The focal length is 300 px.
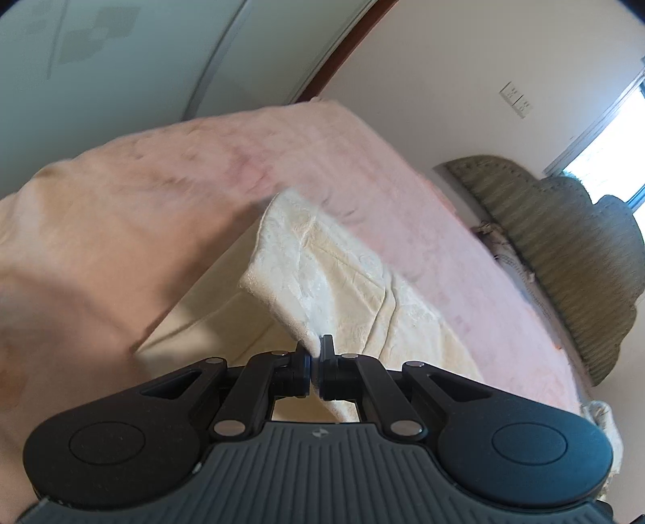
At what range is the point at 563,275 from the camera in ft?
4.367

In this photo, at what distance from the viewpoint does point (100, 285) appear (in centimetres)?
15.1

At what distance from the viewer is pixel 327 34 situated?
3.458ft

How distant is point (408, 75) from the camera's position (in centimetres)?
123.3

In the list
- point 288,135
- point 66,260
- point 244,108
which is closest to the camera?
point 66,260

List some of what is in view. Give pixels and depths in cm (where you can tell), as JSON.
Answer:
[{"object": "pants", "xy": [323, 274]}, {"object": "pink bedspread", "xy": [141, 210], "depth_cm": 19.7}, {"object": "green padded headboard", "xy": [564, 250], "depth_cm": 126.5}]

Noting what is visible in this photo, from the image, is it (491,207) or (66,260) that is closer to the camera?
(66,260)

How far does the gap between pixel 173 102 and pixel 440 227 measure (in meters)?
0.768

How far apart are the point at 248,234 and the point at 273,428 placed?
0.205m

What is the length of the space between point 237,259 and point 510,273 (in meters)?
1.211

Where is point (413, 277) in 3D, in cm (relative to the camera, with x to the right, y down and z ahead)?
(13.3, 0.9, 41.4)

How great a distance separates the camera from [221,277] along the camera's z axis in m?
0.203

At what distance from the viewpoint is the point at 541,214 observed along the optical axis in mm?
1248

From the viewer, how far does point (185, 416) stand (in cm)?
6.2

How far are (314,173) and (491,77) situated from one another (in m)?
1.361

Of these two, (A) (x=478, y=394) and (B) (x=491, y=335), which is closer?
(A) (x=478, y=394)

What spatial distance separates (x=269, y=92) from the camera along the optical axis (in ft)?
3.728

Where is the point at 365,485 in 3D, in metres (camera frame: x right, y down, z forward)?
(0.009, 0.040, 0.045)
